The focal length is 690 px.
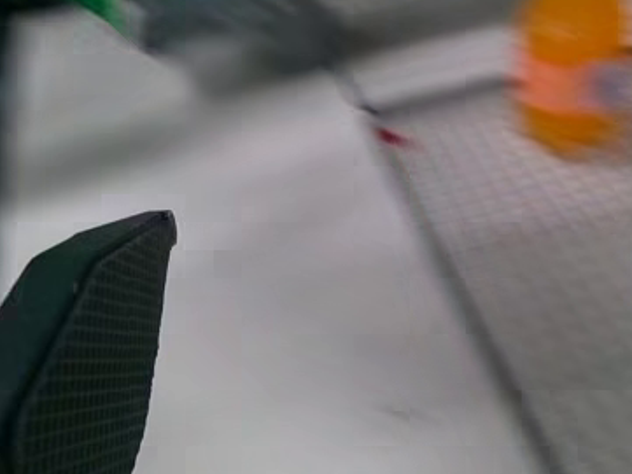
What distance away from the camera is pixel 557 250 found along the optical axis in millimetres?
357

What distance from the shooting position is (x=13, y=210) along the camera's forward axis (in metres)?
0.468

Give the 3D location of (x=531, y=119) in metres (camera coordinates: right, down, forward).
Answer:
(0.129, -0.070, 0.402)

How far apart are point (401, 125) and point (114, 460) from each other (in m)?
0.405

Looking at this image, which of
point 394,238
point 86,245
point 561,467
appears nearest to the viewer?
point 86,245

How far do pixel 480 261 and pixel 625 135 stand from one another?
143 mm

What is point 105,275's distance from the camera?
7.8 cm

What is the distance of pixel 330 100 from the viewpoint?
0.499 meters

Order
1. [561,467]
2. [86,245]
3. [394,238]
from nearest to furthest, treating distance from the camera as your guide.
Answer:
[86,245] → [561,467] → [394,238]

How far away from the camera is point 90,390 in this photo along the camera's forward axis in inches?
2.81

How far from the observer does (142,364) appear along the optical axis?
0.087m

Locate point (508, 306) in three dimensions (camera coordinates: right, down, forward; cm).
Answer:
(9.4, 3.4, 33.4)

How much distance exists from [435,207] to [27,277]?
0.337 meters

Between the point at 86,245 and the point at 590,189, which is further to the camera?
the point at 590,189

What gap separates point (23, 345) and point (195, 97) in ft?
1.617

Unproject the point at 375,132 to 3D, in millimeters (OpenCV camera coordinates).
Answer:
(41, -71, 461)

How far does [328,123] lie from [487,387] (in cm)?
23.6

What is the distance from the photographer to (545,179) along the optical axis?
0.400m

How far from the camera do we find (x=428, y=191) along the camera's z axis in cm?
40.8

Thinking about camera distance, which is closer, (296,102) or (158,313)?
(158,313)

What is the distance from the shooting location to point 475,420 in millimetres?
293

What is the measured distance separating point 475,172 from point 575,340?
13.4cm

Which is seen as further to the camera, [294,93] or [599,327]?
[294,93]
